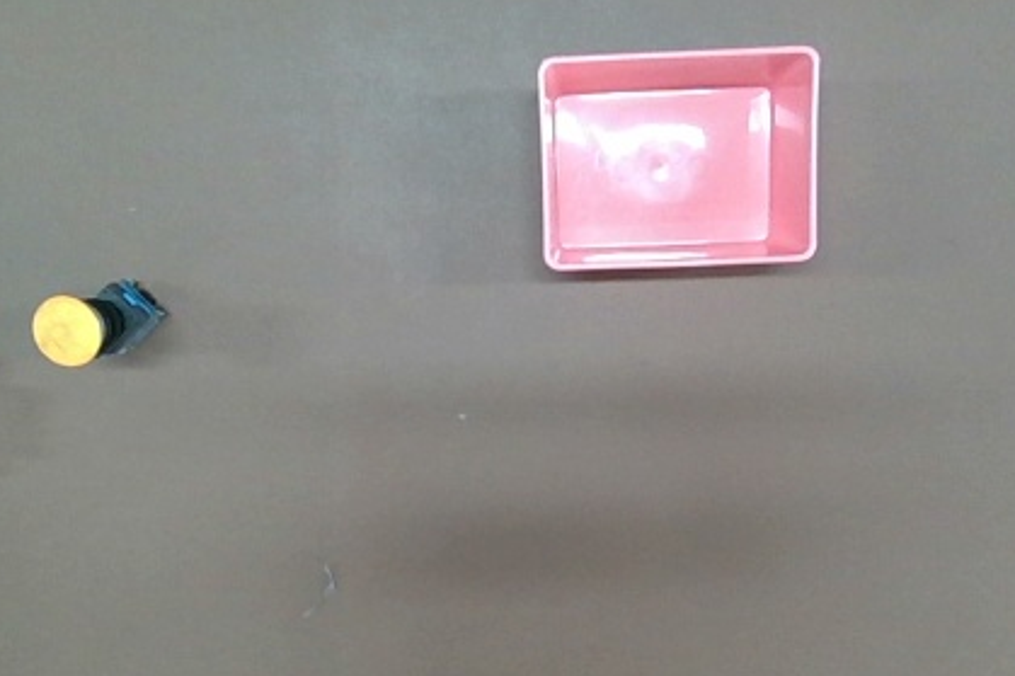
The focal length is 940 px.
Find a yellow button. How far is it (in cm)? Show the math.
Pixel: (71, 330)
Edge pixels: (32, 330), (105, 330)
Size in pixels = 105 - 32 = 73 px
Actual size ≈ 4.1 cm
Depth = focal length × actual size / size in pixels = 940 × 4.1 / 73 = 52.8 cm
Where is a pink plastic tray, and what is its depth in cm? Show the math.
Pixel: (679, 158)
Edge pixels: (544, 165), (815, 154)
Size in pixels = √((815 - 544)² + (165 - 154)²) = 271 px
Actual size ≈ 15.0 cm
Depth = focal length × actual size / size in pixels = 940 × 15.0 / 271 = 52.0 cm
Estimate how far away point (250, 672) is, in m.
0.62
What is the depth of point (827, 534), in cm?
59.5
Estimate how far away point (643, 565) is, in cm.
60.3
